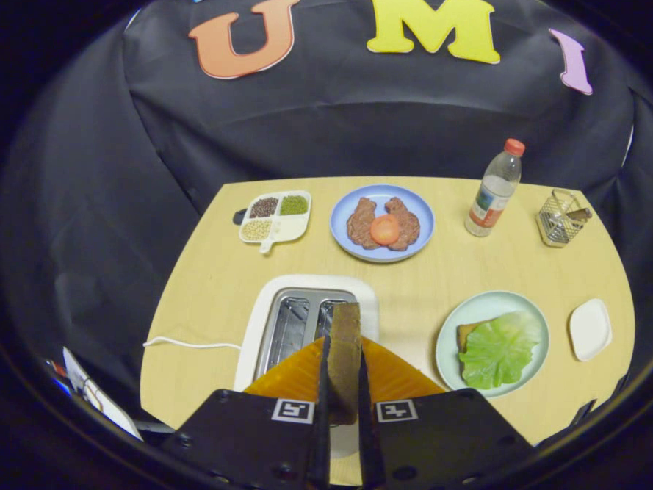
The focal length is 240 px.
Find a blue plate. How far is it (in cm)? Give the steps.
Position in the image: (380, 192)
Endpoints: (330, 223), (434, 223)
Span in the image = 434 - 330 = 104 px
True span ≈ 20.8 cm
Depth = focal length * true span / span in the image = 240 * 20.8 / 104 = 48.0 cm
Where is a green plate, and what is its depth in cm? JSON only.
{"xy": [491, 303], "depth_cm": 31.9}
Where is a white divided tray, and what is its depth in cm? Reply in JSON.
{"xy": [289, 225], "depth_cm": 47.8}
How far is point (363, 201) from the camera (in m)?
0.50
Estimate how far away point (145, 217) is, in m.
0.56
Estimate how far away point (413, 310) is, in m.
0.35
